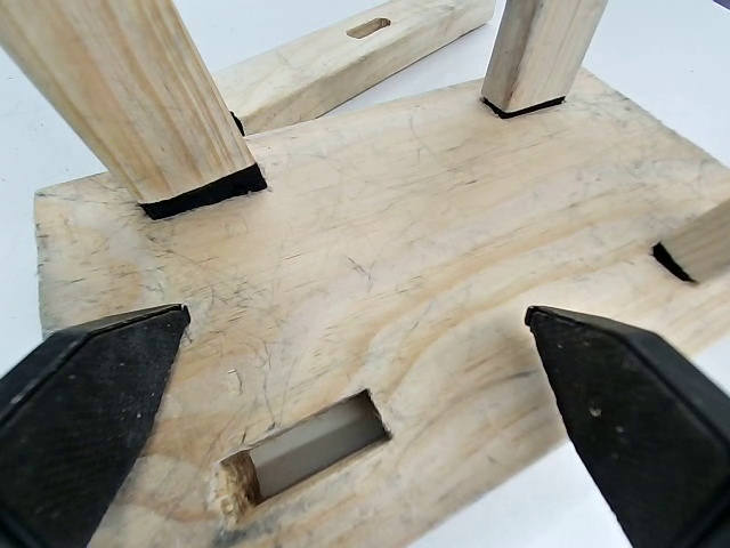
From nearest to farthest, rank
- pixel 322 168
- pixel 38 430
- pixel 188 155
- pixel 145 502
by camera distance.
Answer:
1. pixel 38 430
2. pixel 145 502
3. pixel 188 155
4. pixel 322 168

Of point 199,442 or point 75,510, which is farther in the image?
point 199,442

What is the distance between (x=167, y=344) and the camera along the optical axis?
90 mm

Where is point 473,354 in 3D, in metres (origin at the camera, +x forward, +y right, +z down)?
(0.095, 0.031, 0.016)

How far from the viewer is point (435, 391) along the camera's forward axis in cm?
8.9

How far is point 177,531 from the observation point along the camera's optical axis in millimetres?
74

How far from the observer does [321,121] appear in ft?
0.46

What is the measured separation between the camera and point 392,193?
0.407 feet

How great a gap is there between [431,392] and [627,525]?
0.04m

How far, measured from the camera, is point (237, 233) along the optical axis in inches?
4.44

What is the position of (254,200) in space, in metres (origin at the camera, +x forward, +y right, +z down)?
(0.119, -0.036, -0.033)

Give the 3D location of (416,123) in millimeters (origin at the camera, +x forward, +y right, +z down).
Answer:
(141, 23, -70)

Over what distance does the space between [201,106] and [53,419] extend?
0.275ft

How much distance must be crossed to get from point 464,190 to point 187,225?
0.10 meters

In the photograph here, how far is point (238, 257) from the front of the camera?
10.9 centimetres

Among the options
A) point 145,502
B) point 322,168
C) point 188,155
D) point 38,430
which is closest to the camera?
point 38,430

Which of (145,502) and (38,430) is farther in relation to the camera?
(145,502)

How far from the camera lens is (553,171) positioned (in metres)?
0.13

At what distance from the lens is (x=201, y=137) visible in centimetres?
10.1

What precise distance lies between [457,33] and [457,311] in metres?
0.19

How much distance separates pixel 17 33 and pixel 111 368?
2.98 inches

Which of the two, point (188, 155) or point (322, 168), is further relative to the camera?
point (322, 168)

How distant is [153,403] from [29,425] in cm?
3.2
